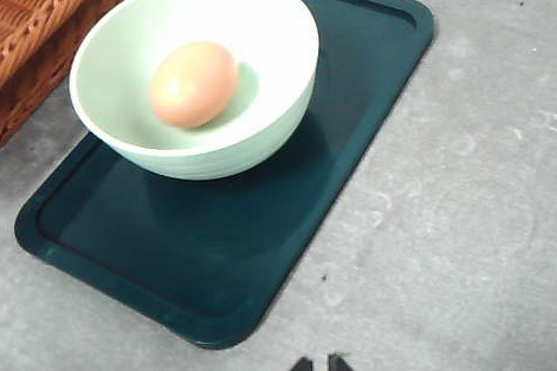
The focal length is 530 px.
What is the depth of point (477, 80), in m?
0.338
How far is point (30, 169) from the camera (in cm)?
34.0
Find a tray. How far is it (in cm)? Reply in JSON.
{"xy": [199, 255], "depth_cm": 29.6}
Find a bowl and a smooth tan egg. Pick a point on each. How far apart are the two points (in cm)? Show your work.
Bowl: at (246, 13), depth ≈ 32.4 cm
Smooth tan egg: at (194, 84), depth ≈ 30.0 cm
Difference across the image ≈ 5.6 cm
Depth difference = 32.4 − 30.0 = 2.4 cm
Straight-line distance = √(difference across the image² + depth difference²) = √(5.6² + 2.4²) = 6.1 cm
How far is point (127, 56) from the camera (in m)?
0.312
